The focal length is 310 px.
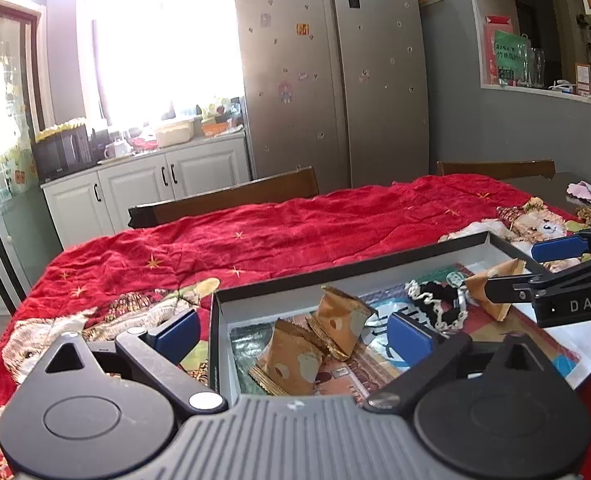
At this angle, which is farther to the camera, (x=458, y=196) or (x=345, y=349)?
(x=458, y=196)

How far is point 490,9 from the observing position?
852 mm

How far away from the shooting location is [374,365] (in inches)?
8.56

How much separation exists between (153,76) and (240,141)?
912 millimetres

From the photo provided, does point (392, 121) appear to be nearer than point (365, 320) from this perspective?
No

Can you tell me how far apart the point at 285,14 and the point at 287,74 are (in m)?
0.289

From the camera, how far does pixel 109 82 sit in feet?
5.509

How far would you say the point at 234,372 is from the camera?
0.730 ft

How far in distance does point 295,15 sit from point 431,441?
57.08 inches

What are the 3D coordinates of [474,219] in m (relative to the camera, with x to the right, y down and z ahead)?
(0.282, -0.033, 0.423)

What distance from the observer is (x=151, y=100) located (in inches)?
71.22

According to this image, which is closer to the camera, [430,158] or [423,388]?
[423,388]

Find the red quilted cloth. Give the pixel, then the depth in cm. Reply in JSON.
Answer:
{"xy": [259, 229], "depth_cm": 46.7}

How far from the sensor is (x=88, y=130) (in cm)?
142.8

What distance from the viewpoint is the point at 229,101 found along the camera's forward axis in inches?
66.49

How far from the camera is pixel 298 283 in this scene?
285 millimetres

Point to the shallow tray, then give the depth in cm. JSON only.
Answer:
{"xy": [383, 261], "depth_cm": 29.7}

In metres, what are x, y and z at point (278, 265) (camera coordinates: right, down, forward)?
(-0.021, 0.031, 0.378)

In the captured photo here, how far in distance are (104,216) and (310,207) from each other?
1599 millimetres
